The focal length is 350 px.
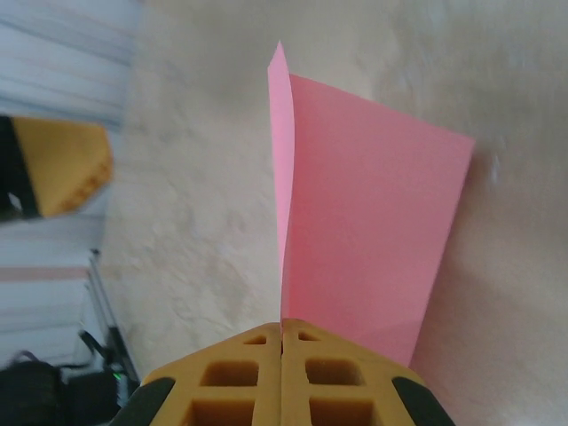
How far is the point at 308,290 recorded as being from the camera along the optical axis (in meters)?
0.13

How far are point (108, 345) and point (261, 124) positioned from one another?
0.42 meters

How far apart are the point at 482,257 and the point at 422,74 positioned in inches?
3.41

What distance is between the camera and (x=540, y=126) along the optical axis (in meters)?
0.12

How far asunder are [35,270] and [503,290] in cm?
73.9

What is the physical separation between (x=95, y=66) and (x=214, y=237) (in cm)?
43.6

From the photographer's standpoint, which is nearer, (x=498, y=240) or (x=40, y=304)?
(x=498, y=240)

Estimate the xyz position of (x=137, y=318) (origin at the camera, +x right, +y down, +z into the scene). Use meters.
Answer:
(-0.187, 0.139, 0.449)

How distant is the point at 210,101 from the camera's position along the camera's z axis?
1.075 feet

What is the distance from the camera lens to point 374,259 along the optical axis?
13.6cm

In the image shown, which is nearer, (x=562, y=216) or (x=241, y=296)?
(x=562, y=216)

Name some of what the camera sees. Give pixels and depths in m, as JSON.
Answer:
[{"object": "paper", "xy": [364, 223], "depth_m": 0.132}]

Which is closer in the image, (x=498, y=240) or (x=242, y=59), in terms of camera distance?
(x=498, y=240)

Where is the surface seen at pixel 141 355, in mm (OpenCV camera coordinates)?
(-173, 178, 427)

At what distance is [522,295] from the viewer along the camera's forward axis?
0.12 meters

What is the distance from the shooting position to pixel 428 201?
0.14 m

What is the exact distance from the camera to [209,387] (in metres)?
0.06

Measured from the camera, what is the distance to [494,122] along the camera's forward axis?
5.36 inches
